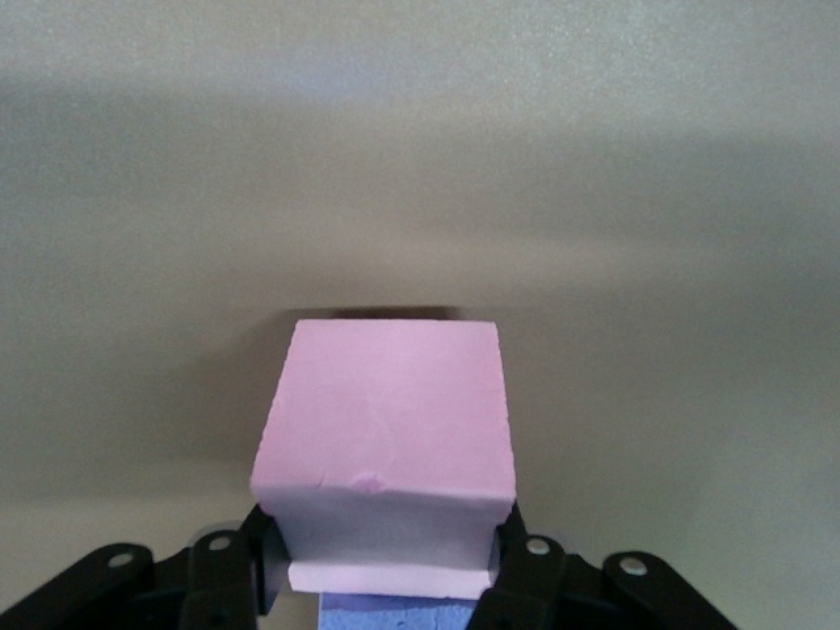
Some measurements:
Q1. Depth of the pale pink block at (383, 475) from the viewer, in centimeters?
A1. 11.8

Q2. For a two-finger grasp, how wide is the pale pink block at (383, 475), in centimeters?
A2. 6.1

